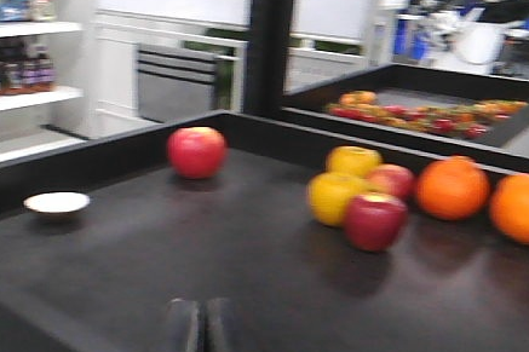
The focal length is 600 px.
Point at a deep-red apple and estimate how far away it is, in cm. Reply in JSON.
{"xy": [195, 148], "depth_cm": 97.9}
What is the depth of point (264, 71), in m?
1.18
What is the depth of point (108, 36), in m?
2.53
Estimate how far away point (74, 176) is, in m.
0.94
